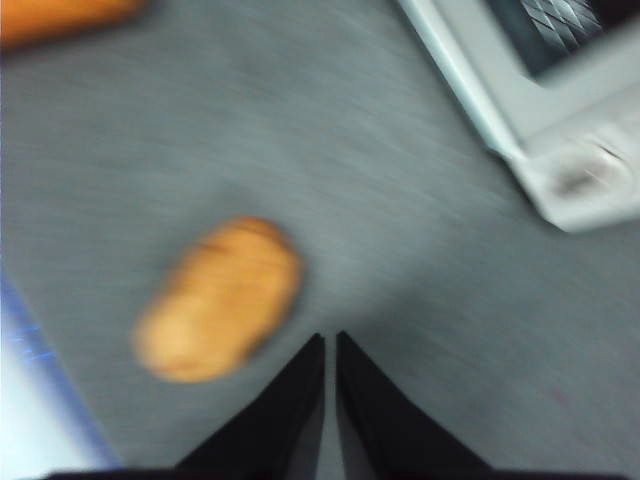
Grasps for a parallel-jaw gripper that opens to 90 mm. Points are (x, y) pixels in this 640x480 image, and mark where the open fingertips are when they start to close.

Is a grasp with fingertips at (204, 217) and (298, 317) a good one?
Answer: Yes

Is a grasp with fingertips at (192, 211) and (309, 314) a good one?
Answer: Yes

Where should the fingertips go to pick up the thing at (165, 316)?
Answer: [[168, 250], [273, 347]]

